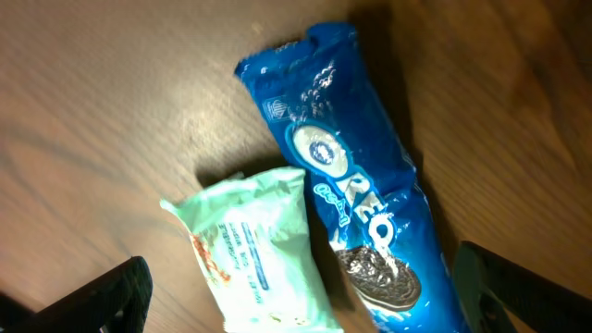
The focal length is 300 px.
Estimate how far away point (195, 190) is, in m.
0.188
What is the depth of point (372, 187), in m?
0.133
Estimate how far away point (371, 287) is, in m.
0.153
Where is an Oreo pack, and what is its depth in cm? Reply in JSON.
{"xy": [305, 80], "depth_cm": 12.1}
